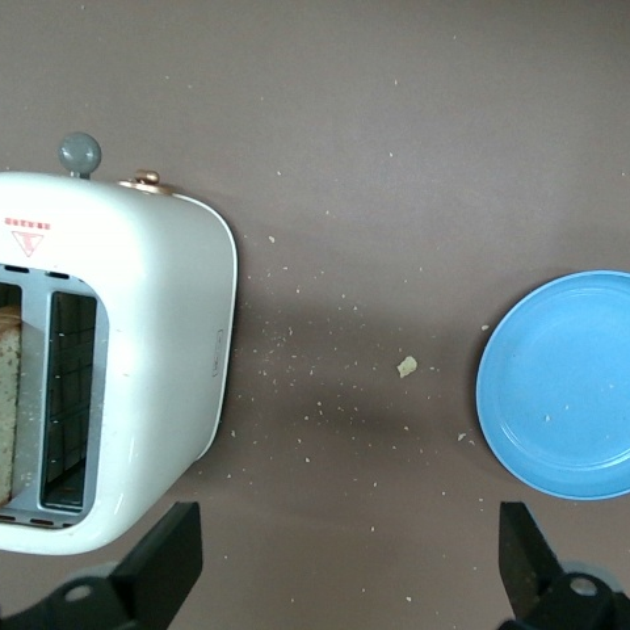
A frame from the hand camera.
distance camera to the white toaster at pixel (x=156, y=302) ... 28.4 cm.
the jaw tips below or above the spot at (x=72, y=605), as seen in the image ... Above.
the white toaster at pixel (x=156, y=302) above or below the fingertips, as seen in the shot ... Above.
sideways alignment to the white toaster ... 11.7 cm left.
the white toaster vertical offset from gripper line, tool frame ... 6.2 cm up.
